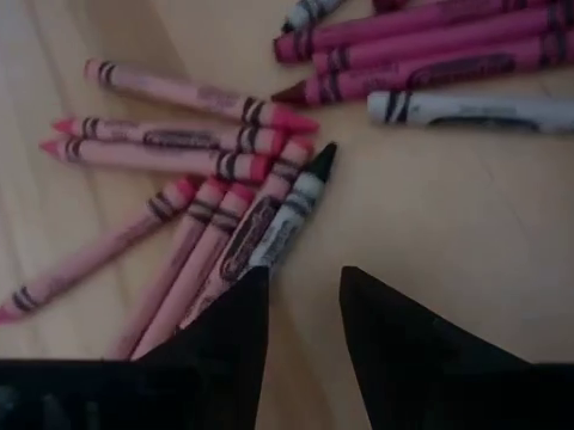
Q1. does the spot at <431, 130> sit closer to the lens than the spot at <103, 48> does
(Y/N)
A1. Y

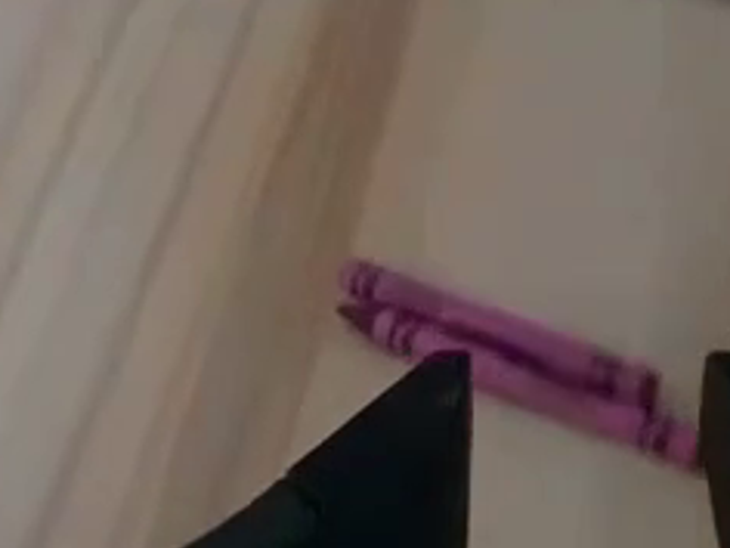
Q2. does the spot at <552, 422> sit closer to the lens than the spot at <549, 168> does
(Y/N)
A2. Y

